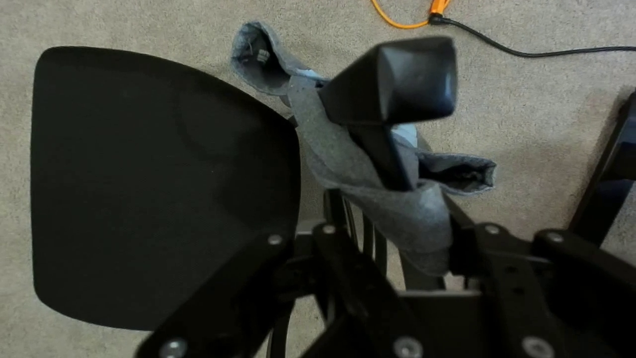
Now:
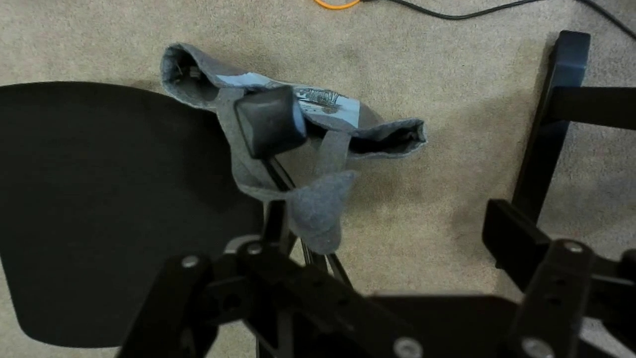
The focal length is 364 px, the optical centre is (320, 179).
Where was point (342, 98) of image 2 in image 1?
hidden
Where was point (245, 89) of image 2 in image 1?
[317, 82]
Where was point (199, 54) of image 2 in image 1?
[275, 37]
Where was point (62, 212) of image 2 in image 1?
[99, 179]
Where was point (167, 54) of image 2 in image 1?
[242, 30]
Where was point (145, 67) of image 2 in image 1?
[202, 56]
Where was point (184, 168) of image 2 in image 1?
[228, 157]
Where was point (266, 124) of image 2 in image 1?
[412, 79]
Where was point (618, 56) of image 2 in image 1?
out of view
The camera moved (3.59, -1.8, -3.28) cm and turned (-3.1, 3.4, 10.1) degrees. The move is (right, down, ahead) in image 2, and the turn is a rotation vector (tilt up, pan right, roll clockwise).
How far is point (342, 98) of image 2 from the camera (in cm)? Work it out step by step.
Match in image 1: hidden, so can't triangulate
Depth: about 60.2 cm
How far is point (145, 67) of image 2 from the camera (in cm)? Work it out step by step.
Match in image 1: (202, 56)
Lens distortion: small
Corrected for the turn = (202, 56) rotated by (3.1, -3.4, -10.1) degrees = (153, 56)
Disparity in y = 56 - 67 = -11 px
Pixels from centre = 56 - 179 = -123 px
Depth = (focal length * move down - pixels from centre * move ahead) / disparity = (364 * (-1.8) - (-123) * (-3.28)) / (-11) = (-655.2 - 403.44) / (-11) = -1058.64 / (-11) = 96.2 cm
